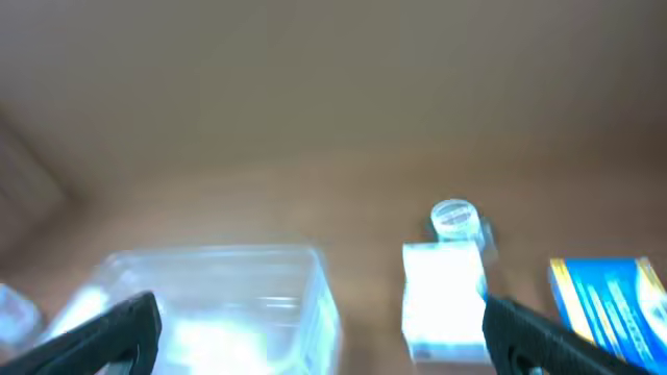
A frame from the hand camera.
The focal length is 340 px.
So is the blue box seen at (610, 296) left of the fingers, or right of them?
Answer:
I'm going with right.
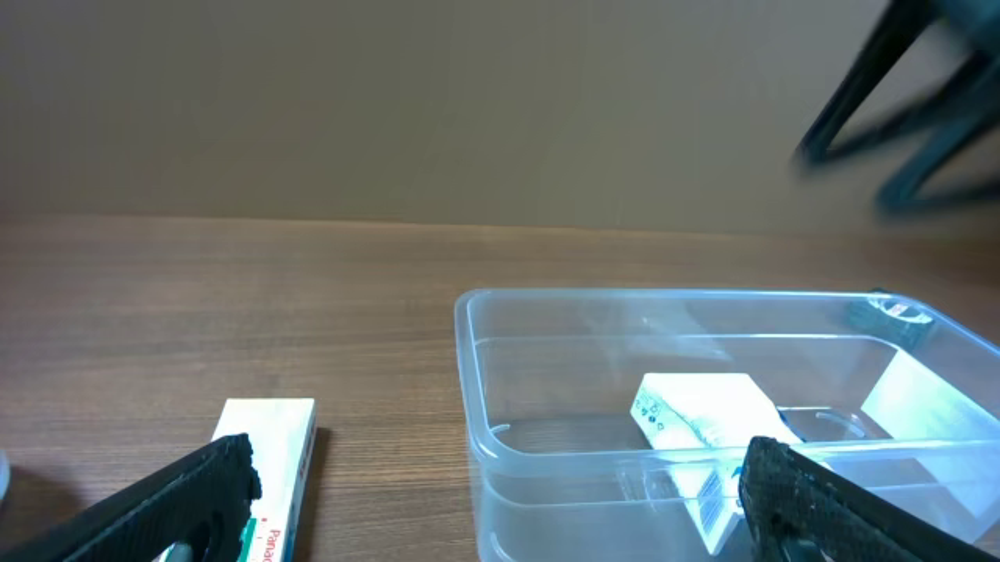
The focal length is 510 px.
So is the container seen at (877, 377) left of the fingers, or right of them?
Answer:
I'm going with right.
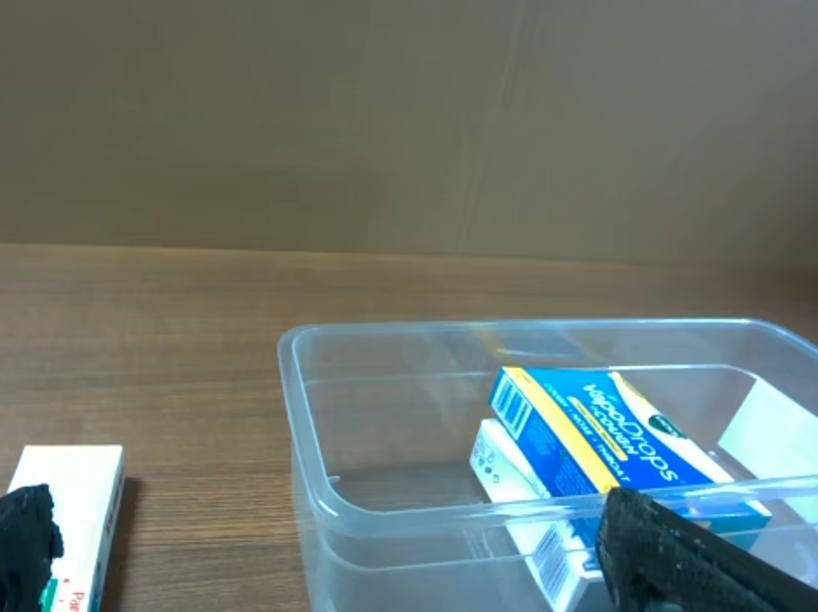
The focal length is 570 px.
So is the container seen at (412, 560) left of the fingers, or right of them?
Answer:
I'm going with right.
